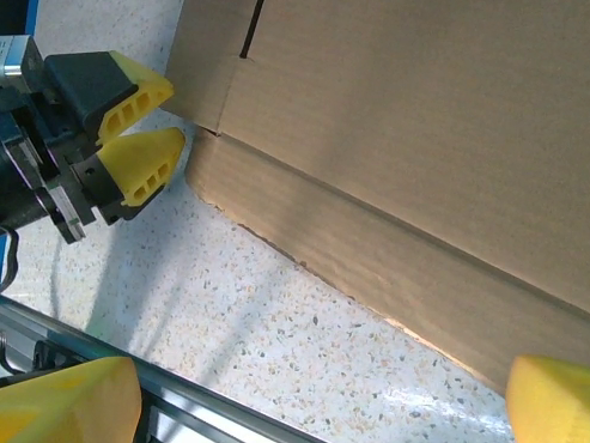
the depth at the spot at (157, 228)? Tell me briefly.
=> Roughly 14.9 in.
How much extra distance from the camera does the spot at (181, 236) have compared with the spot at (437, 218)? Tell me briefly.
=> 5.3 in.
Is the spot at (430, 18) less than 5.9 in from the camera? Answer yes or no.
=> No.
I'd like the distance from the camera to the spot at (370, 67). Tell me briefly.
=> Roughly 9.5 in from the viewpoint.
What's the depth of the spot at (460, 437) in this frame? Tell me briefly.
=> That's 8.1 in.
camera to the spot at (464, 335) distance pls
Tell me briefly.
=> Around 8.2 in.
